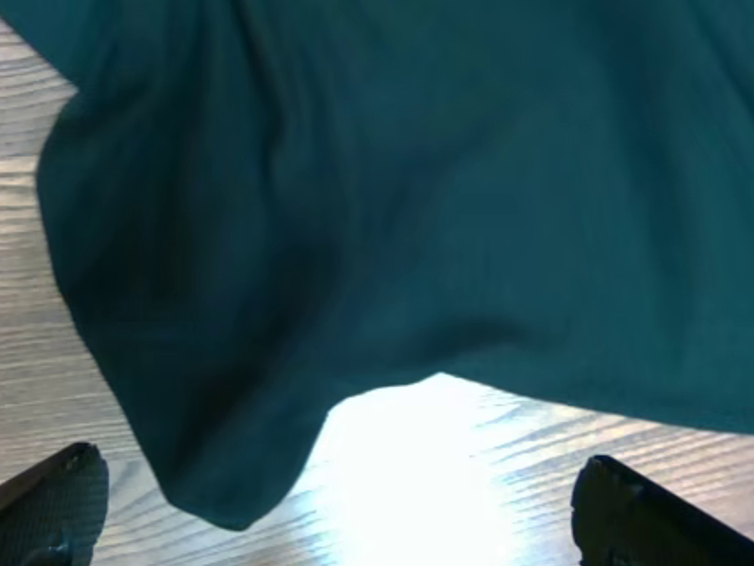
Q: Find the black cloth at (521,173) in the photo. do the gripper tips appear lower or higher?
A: lower
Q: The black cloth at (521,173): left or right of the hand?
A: right
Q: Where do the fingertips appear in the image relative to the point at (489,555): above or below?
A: above
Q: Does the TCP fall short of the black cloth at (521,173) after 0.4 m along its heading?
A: nope
